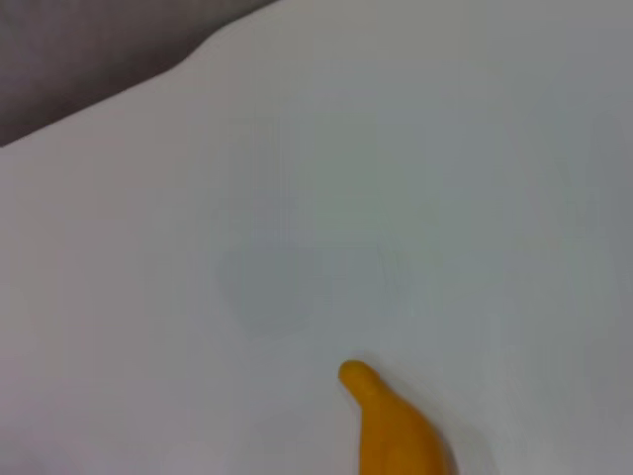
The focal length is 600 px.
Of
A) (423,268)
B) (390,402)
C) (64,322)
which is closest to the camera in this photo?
(390,402)

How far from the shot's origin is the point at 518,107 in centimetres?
35.8

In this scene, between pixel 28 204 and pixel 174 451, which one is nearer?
pixel 174 451

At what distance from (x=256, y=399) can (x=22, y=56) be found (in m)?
0.388

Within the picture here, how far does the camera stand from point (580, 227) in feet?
0.992

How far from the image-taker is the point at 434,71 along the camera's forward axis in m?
0.402

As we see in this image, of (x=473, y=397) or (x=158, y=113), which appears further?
(x=158, y=113)

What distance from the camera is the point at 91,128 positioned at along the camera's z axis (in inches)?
21.50

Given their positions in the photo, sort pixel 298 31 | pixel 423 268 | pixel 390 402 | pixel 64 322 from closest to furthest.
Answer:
1. pixel 390 402
2. pixel 423 268
3. pixel 64 322
4. pixel 298 31

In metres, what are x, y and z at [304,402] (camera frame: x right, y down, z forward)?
(-0.010, 0.085, 0.314)

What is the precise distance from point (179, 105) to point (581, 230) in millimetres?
340

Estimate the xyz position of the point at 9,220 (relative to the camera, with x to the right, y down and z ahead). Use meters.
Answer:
(-0.271, -0.016, 0.522)

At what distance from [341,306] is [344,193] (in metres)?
0.080

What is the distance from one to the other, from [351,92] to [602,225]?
19.9 cm

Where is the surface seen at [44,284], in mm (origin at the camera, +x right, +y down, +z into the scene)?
(-210, 34, 455)

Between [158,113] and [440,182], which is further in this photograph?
[158,113]

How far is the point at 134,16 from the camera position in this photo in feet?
1.639

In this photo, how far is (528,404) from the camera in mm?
268

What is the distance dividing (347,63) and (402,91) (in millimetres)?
59

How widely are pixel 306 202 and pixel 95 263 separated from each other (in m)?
0.171

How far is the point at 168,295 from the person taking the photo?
0.395 meters

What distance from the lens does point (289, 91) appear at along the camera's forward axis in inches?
17.92

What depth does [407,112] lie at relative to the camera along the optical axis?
39.3 cm
